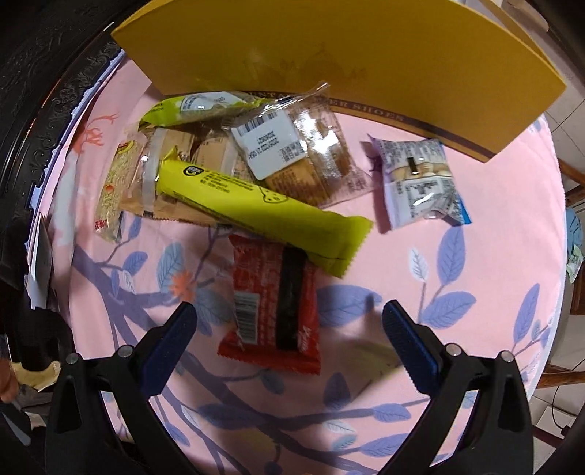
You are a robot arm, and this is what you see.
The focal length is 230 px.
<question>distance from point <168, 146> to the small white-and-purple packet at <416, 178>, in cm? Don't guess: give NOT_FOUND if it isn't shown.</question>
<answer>17.1</answer>
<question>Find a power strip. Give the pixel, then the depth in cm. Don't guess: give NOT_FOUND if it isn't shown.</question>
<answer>NOT_FOUND</answer>
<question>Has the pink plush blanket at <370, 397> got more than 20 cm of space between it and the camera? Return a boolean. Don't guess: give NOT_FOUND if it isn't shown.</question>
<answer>NOT_FOUND</answer>
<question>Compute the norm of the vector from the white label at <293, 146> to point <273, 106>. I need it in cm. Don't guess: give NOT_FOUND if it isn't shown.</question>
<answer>3.2</answer>
